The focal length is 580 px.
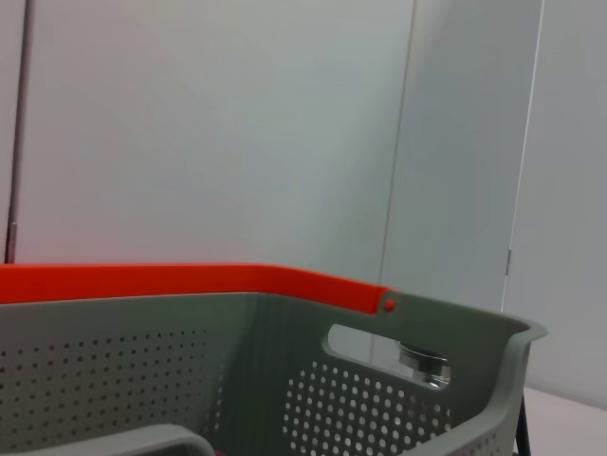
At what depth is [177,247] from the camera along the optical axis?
0.467 metres

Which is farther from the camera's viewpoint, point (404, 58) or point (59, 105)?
point (404, 58)

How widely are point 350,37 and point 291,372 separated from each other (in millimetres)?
332

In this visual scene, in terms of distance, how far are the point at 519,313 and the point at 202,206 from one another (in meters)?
0.651

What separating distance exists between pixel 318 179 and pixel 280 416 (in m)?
0.228

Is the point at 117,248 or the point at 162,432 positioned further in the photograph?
the point at 117,248

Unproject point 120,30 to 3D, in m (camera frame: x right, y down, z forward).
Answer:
(-0.124, -0.141, 0.409)

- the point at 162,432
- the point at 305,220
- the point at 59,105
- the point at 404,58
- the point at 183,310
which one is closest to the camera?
the point at 162,432

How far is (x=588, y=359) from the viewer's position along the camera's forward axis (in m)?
0.869

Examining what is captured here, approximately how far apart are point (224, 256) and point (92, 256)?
0.119 m

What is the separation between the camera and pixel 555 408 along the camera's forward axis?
824 millimetres

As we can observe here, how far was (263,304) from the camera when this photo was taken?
49.8cm

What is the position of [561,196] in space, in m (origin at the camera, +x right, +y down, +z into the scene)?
(0.408, -0.055, 0.900)

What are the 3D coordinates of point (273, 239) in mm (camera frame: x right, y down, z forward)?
(-23, 7, 541)

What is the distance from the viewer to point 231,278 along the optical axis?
0.483 metres

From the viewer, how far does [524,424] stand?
571 millimetres

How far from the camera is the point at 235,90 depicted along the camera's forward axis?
488 millimetres

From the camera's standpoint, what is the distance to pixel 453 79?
2.390 feet

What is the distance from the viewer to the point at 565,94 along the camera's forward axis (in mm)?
899

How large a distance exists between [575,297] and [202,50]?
697mm

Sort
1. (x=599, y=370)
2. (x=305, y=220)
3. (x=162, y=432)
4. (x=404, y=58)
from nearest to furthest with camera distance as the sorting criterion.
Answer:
(x=162, y=432), (x=305, y=220), (x=404, y=58), (x=599, y=370)

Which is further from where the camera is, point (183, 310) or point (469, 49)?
point (469, 49)

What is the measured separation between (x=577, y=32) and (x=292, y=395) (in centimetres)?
73.5
